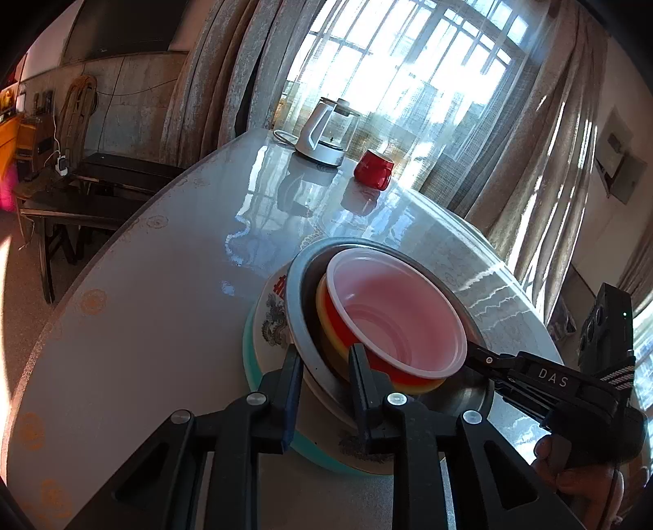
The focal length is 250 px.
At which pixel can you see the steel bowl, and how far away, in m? column 300, row 322, 0.12 m
